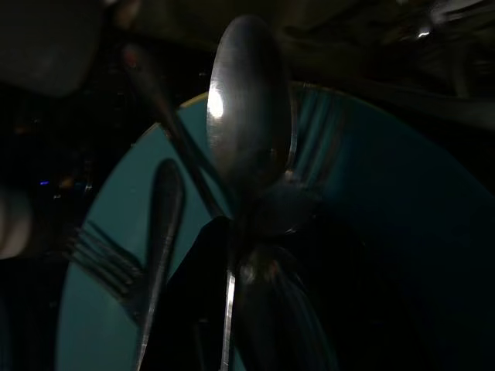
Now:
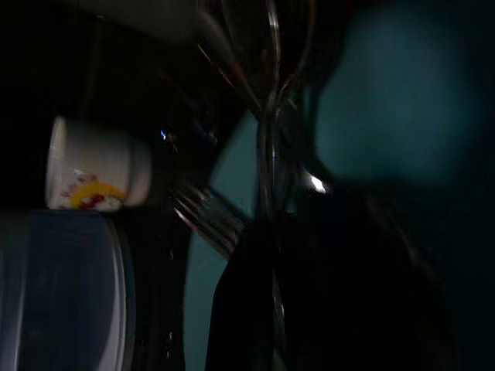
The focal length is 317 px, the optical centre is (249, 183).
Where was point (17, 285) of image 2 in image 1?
out of view
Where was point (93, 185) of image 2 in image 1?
out of view
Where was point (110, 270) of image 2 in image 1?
out of view
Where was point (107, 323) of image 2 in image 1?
out of view
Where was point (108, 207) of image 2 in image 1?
out of view
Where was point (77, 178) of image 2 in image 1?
out of view
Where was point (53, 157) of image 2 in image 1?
out of view
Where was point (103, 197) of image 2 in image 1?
out of view
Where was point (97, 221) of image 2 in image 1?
out of view
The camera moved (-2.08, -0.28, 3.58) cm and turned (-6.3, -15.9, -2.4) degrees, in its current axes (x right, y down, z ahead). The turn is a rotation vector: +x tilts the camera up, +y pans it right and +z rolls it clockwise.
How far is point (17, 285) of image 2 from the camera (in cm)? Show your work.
Match in image 1: out of view, so can't triangulate
Depth by eye ≈ 26.0 cm
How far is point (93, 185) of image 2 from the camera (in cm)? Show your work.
Match in image 1: out of view, so can't triangulate
Depth by eye ≈ 27.8 cm
